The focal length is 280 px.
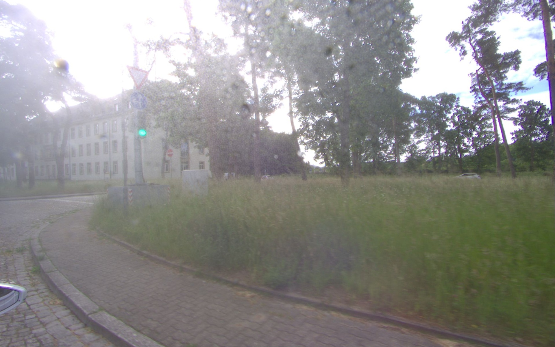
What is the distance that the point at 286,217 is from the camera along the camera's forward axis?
14.7ft

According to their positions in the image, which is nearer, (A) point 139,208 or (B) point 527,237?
(B) point 527,237

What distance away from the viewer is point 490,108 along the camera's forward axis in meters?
43.1

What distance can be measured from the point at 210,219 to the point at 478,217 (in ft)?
12.4

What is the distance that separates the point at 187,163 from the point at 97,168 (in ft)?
55.8

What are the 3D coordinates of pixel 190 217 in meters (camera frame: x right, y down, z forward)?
(-1.67, 0.71, 5.41)

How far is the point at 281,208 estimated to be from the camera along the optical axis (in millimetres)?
4928

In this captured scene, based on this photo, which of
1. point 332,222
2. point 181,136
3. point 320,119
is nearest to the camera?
point 332,222

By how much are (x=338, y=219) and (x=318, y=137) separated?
14813 mm

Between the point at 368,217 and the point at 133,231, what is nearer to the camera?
the point at 368,217

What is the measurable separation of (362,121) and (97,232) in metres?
16.4

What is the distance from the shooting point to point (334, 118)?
20095mm

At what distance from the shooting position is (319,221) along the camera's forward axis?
4.32 metres

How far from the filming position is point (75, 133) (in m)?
57.8

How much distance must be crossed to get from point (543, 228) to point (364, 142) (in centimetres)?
1715

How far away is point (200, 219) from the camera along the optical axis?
17.1 ft

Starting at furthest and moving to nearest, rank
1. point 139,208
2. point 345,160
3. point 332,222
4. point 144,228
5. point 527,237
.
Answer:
point 345,160 → point 139,208 → point 144,228 → point 332,222 → point 527,237

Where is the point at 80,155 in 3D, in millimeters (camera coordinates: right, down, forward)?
(-39376, -4485, 56639)

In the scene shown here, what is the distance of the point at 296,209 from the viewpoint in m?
4.44

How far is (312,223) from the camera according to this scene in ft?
16.0

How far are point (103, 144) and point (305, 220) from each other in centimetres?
5815

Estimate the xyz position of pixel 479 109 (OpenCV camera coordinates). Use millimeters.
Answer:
(31731, -10413, 44549)
